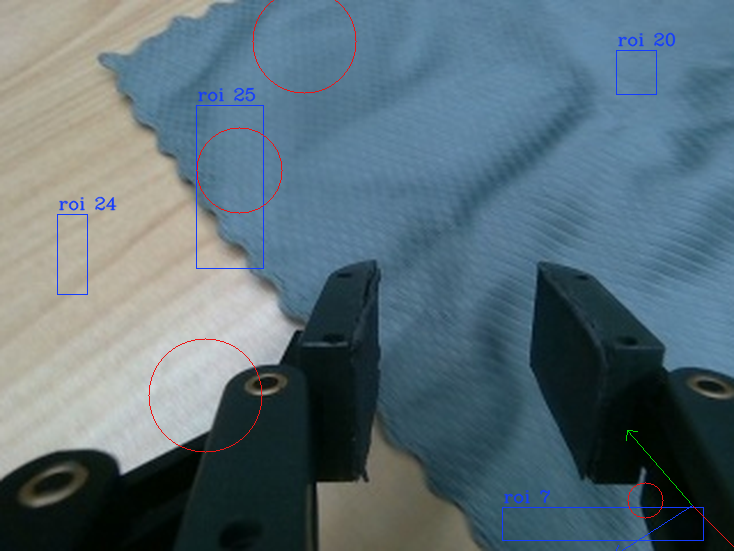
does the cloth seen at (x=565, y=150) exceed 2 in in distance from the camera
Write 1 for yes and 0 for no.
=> 1
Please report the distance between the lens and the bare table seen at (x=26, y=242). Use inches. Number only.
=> 5.6
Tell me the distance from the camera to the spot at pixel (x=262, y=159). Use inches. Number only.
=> 5.9
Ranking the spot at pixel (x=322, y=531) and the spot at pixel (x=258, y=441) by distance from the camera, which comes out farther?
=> spot at pixel (x=322, y=531)
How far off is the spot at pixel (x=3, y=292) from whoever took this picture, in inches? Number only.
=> 5.3
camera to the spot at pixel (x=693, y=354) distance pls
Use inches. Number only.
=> 4.5
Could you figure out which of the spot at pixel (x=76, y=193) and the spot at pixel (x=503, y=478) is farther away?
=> spot at pixel (x=76, y=193)
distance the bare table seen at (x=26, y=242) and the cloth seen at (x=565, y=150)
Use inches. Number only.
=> 6.0
